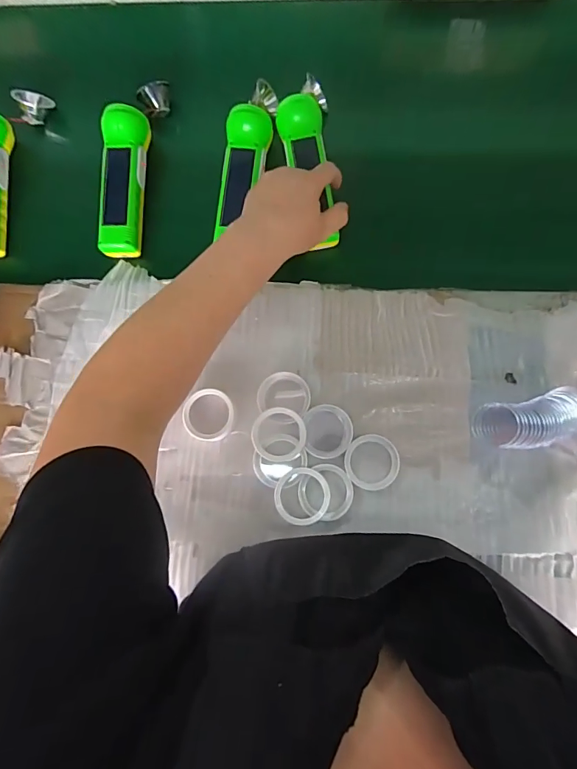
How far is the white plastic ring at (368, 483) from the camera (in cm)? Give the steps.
Edge pixels: (371, 434), (371, 491)
True size ≈ 5.9 cm
Apparent size = 491 − 434 = 57 px
Focal length ≈ 420 px
Depth = focal length × true size ÷ apparent size = 420 × 5.9 ÷ 57 = 43.5 cm
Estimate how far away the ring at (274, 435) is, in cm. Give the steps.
Edge pixels: (250, 435), (306, 435)
True size ≈ 5.5 cm
Apparent size = 306 − 250 = 56 px
Depth = focal length × true size ÷ apparent size = 420 × 5.5 ÷ 56 = 41.2 cm
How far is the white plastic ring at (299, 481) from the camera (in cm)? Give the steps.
Edge pixels: (302, 467), (302, 526)
True size ≈ 5.7 cm
Apparent size = 526 − 467 = 59 px
Depth = focal length × true size ÷ apparent size = 420 × 5.7 ÷ 59 = 40.6 cm
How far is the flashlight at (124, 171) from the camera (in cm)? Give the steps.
Edge pixels: (126, 104), (122, 258)
True size ≈ 17.5 cm
Apparent size = √((126 − 122)² + (258 − 104)²) = 154 px
Depth = focal length × true size ÷ apparent size = 420 × 17.5 ÷ 154 = 47.7 cm
